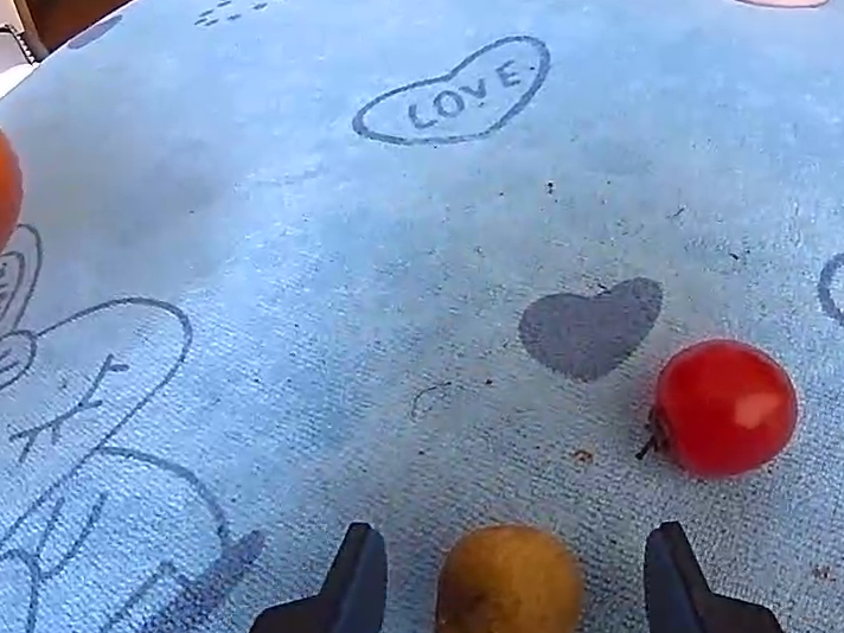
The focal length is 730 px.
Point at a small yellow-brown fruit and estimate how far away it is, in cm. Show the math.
Location: (509, 601)
Edges: (435, 605), (583, 605)
Span in pixels = 583 - 435 = 148 px
True span: about 2.5 cm
Depth = focal length * true span / span in pixels = 730 * 2.5 / 148 = 12.3 cm
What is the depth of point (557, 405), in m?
0.163
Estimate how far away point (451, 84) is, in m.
0.264
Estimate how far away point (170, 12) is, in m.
0.360
